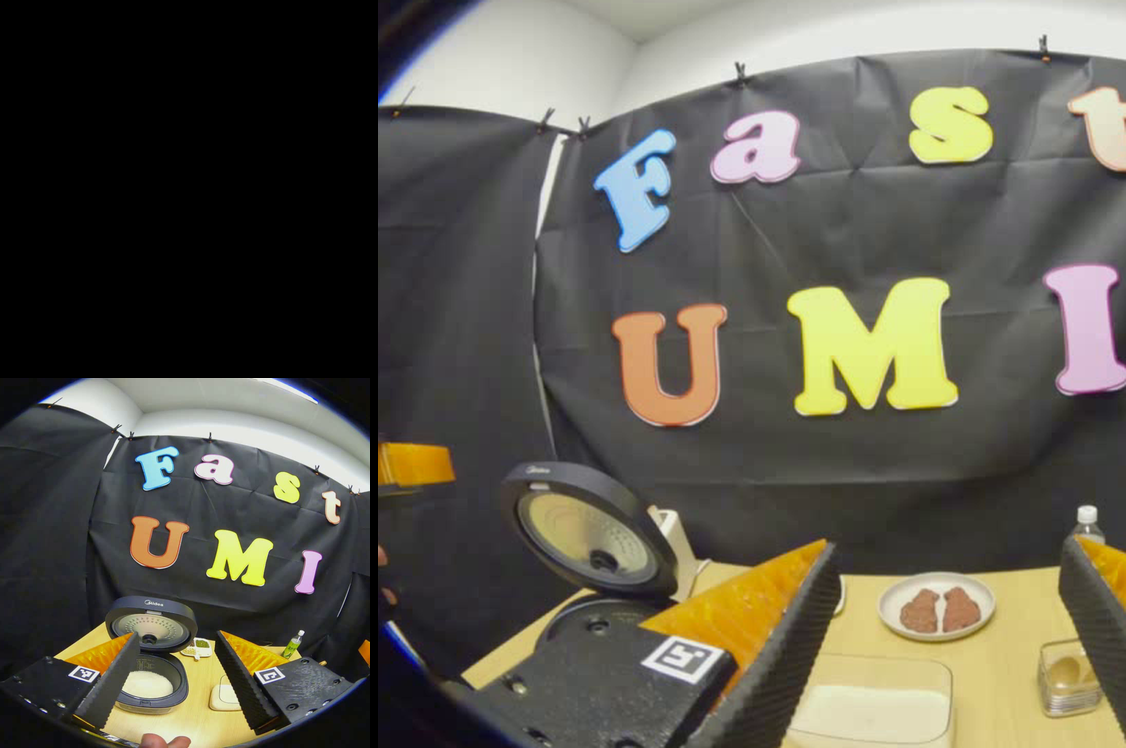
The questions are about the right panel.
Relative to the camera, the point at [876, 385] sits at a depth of 92 centimeters.
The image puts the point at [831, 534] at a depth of 96 centimeters.
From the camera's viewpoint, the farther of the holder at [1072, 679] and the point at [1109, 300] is the point at [1109, 300].
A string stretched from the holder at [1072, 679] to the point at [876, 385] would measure 74 centimeters.
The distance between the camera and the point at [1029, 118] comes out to 77 centimeters.
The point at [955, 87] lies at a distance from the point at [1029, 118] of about 22 centimeters.
